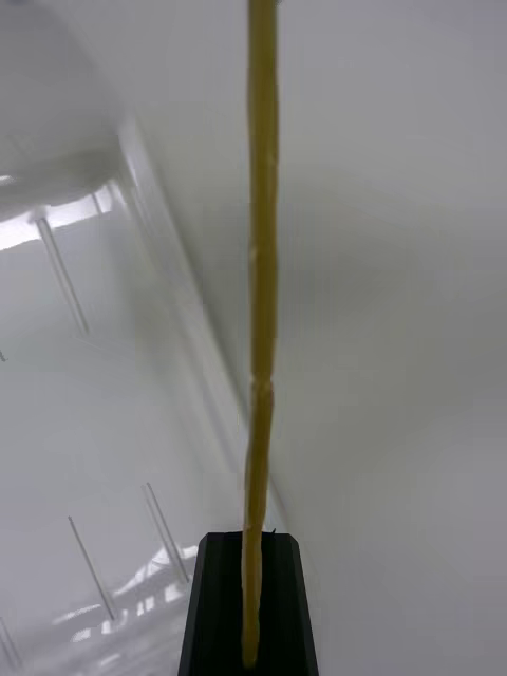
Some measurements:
### What's the range from the camera to the point at <61, 475>, in mm? Roughly is fine.
around 258 millimetres

### Which of the point at <147, 537> and the point at <377, 308> is the camera farther from?
the point at <377, 308>

### Estimate depth: the point at <130, 380>. Use mm. Roughly is fine.
around 268 millimetres

### Is the point at <184, 410> less than 500 millimetres out from the lens? Reply YES or NO.
YES

### Check: the point at <354, 247> nearer than 700 millimetres to camera? Reply YES or NO.
YES

